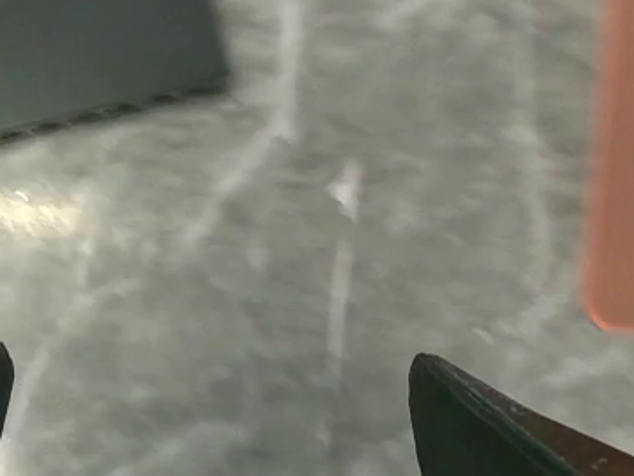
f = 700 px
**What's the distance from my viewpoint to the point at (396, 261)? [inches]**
Around 12.2 inches.

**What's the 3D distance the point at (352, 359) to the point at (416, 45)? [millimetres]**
It's about 140 millimetres.

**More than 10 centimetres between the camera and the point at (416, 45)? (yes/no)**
yes

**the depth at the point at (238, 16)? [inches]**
I'd say 11.5 inches.

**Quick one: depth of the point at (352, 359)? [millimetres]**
Its depth is about 302 millimetres.

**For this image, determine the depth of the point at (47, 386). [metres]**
0.266 metres, roughly.

